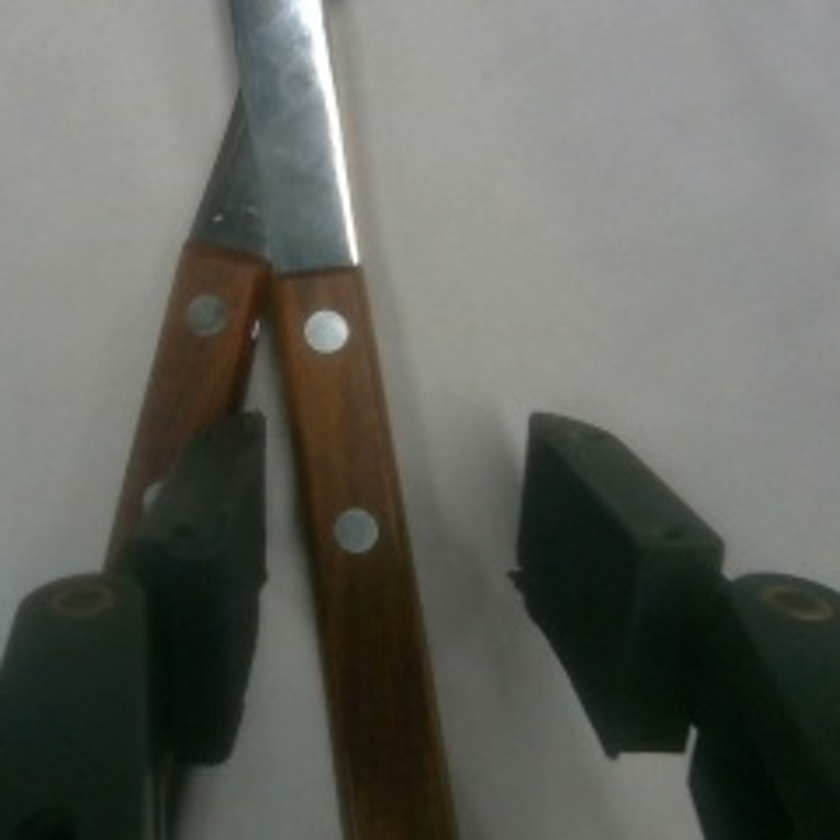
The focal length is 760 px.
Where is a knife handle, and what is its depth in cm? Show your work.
Pixel: (372, 642)
Opposite edges: (312, 565), (412, 549)
Size in the image = √((412 − 312)² + (565 − 549)²) = 101 px
Actual size ≈ 1.4 cm
Distance = focal length × actual size / size in the image = 760 × 1.4 / 101 = 10.5 cm
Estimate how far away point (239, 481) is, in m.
0.079
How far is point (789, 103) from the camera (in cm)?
11.8
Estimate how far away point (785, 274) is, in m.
0.116
